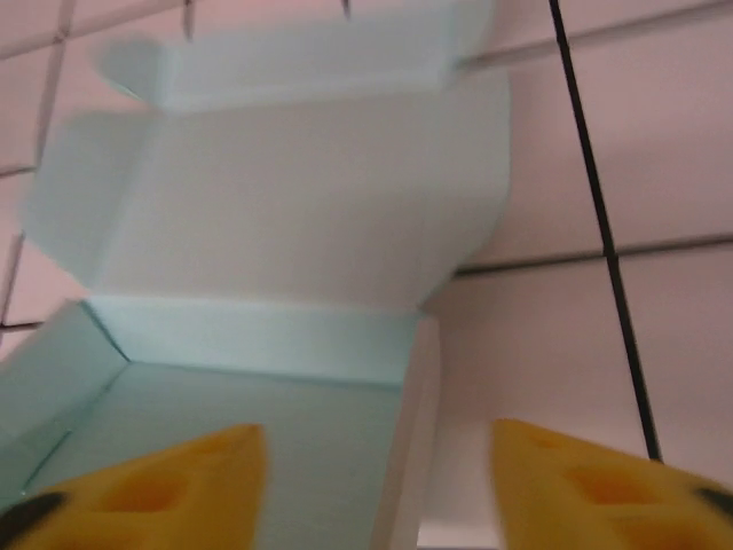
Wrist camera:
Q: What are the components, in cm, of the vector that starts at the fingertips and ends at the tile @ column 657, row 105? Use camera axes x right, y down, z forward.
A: (11.4, -10.4, 8.6)
